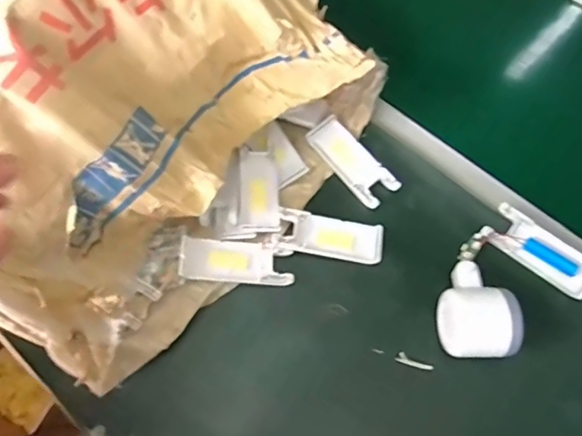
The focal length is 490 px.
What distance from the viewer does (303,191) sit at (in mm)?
504

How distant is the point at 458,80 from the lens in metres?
1.075

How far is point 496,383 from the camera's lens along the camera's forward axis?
0.429 meters

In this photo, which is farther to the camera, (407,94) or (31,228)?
(407,94)

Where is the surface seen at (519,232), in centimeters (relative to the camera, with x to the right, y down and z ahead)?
(22.3, 1.4, 47.7)

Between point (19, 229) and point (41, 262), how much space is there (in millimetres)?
33

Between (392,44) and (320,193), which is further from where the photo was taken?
(392,44)

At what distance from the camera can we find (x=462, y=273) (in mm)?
444

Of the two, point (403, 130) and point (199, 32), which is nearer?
point (199, 32)

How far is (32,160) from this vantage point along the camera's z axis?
1.179 feet

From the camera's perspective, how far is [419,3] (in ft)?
3.392

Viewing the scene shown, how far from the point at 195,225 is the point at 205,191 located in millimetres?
84

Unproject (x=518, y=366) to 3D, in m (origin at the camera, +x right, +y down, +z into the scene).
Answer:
(0.199, 0.130, 0.430)

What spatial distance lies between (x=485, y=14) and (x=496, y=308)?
2.713 feet

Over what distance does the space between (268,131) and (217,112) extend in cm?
7.0

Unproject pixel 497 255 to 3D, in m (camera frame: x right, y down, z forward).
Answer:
(0.198, 0.036, 0.470)

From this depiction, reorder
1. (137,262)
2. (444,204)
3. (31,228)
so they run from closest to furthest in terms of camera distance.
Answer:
1. (31,228)
2. (137,262)
3. (444,204)

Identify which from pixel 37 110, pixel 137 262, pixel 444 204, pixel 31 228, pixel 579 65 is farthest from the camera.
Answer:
pixel 579 65

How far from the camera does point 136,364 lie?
41.7 centimetres

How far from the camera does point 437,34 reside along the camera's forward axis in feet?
3.467

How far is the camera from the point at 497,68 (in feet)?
3.520

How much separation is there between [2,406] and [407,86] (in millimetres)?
1166

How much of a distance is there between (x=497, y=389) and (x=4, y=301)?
1.335 ft
